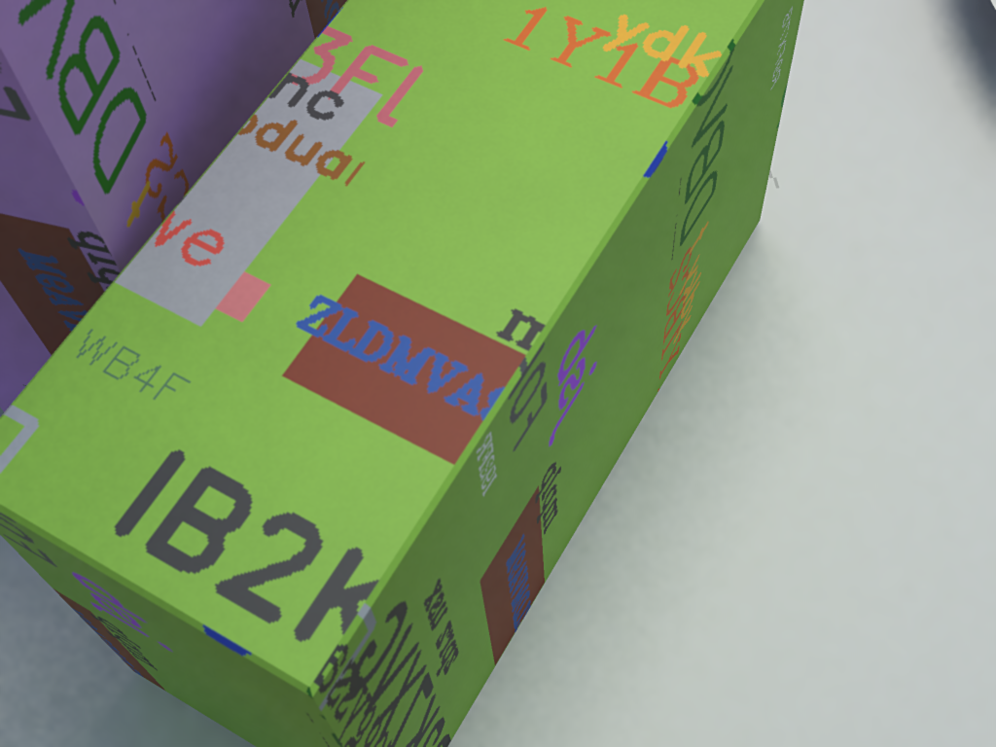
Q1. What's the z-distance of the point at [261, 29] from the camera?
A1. 239 mm

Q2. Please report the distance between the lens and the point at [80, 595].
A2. 213 mm

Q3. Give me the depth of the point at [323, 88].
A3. 218 mm

